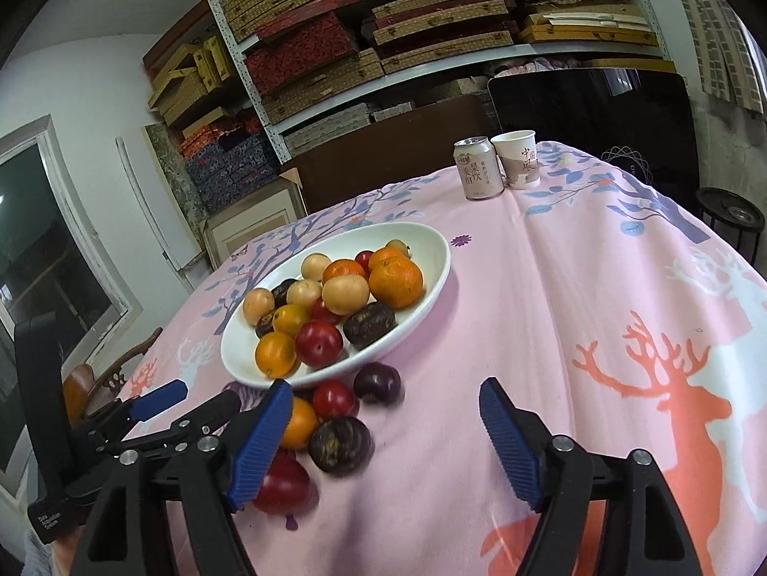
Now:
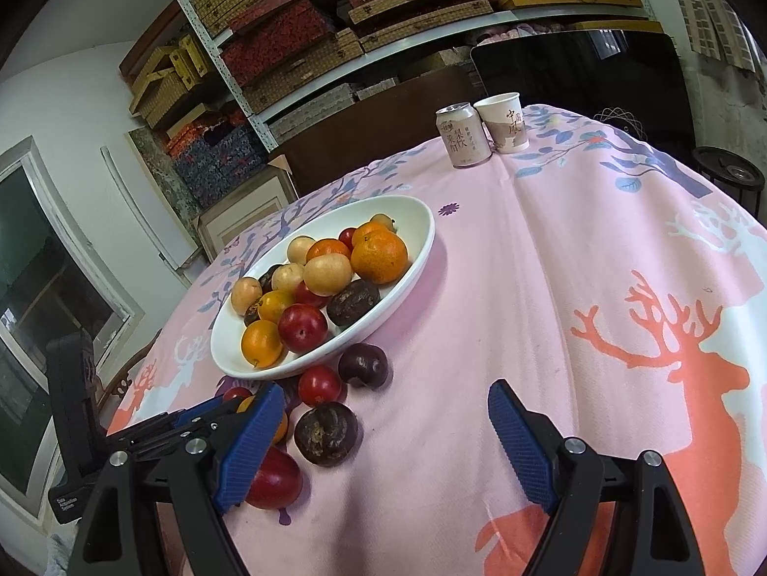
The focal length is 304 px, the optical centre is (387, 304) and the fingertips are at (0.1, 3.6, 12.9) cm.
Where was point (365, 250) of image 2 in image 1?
[384, 275]
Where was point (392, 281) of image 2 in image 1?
[407, 306]
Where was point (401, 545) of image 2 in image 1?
[408, 552]
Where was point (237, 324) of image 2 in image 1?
[247, 333]
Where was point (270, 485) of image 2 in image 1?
[278, 491]
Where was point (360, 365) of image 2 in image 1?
[375, 383]
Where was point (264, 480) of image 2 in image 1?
[273, 486]
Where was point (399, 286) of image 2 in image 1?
[416, 312]
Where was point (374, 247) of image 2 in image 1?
[393, 273]
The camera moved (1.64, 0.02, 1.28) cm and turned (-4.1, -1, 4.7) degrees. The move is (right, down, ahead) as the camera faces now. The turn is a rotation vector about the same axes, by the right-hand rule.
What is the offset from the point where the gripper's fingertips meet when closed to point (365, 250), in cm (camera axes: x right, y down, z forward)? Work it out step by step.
In image 1: (384, 275)
Lens distortion: small
With the camera's turn undone = (384, 275) rotated by (4.1, 1, -4.7) degrees = (386, 253)
Parallax in x = 386 - 365 = 21 px
Pixels from centre = 386 - 387 = -1 px
Depth = (focal length × move right - pixels from centre × move ahead) / parallax = (304 × 1.64 - (-1) × 1.28) / 21 = (498.56 - (-1.28)) / 21 = 499.84 / 21 = 23.8 cm
Right of the camera = (x - centre x) × depth / focal length = (365 - 387) × 23.8 / 304 = -1.7 cm
Down from the camera = (y - centre y) × depth / focal length = (250 - 304) × 23.8 / 304 = -4.2 cm
Offset = (right, down, depth) - fingertips = (-1.7, -4.2, 23.8) - (0.1, 3.6, 12.9) = (-1.8, -7.8, 10.9) cm
Would closing now pinch that exact spot? no
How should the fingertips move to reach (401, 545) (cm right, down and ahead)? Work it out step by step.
In image 1: (408, 552)
Lens distortion: too large to triangulate
Estimated depth ≈ 11.1 cm
Right of the camera ≈ 0.7 cm
Down from the camera ≈ 11.5 cm
Offset = (right, down, depth) - fingertips = (0.7, 11.5, 11.1) - (0.1, 3.6, 12.9) = (0.6, 7.9, -1.8) cm
Would closing now pinch that exact spot? no
